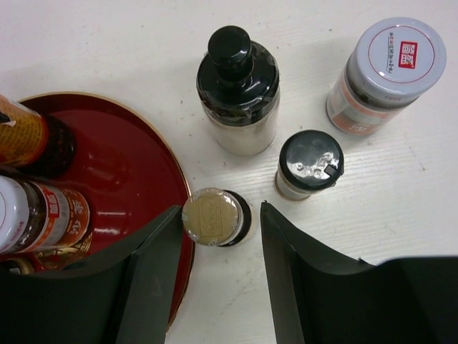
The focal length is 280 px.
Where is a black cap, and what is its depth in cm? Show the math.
Position in the image: (310, 161)
Edges: (279, 160), (343, 160)
Apparent span = 343 - 279 = 64 px
True span ≈ 4.1 cm
Distance = focal length · true span / apparent span = 280 · 4.1 / 64 = 17.9 cm
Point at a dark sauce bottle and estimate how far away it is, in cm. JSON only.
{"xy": [237, 74], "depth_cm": 17.3}
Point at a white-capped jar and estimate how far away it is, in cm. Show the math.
Position in the image: (396, 62)
Edges: (357, 43), (407, 105)
Apparent span = √((407 - 357)² + (105 - 43)²) = 80 px
True span ≈ 5.8 cm
Distance = focal length · true span / apparent span = 280 · 5.8 / 80 = 20.3 cm
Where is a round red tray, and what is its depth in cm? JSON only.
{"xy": [126, 170], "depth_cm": 30.1}
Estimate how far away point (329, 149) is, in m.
0.183
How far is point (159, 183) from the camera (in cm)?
29.4
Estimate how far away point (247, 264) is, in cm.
27.5
